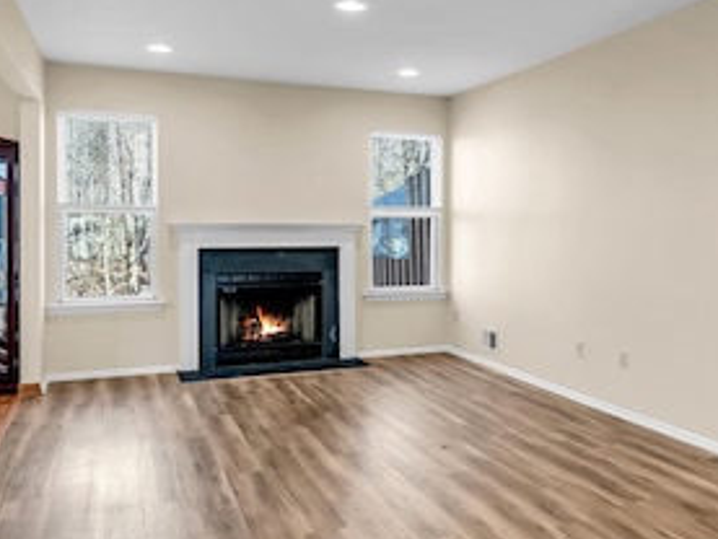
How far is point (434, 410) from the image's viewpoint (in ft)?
16.5

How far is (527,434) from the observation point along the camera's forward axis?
441 centimetres

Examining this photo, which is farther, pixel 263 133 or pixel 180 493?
pixel 263 133

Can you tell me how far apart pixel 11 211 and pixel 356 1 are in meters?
3.35

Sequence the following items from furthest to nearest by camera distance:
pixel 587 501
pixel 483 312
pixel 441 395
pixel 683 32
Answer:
pixel 483 312, pixel 441 395, pixel 683 32, pixel 587 501

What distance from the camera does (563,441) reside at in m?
4.23

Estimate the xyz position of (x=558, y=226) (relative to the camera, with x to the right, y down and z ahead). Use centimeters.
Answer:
(156, -33, 542)

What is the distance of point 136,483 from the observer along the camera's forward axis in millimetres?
3908

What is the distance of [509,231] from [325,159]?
1897 mm

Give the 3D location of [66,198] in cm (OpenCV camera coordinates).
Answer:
(-232, -60, 645)

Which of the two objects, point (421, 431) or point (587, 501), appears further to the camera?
point (421, 431)

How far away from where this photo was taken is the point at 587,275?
16.6ft

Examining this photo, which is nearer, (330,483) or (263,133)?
(330,483)

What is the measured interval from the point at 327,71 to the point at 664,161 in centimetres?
305

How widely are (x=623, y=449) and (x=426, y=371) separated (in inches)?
98.3

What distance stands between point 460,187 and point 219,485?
4110 millimetres

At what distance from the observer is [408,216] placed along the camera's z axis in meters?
7.28

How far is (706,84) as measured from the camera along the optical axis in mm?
3883

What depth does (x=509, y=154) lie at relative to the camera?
6141mm

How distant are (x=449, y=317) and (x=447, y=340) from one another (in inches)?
9.6

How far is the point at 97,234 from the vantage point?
21.5 feet

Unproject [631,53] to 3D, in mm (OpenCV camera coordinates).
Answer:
(1812, -1439, 4522)

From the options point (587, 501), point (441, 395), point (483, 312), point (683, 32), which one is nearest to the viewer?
point (587, 501)
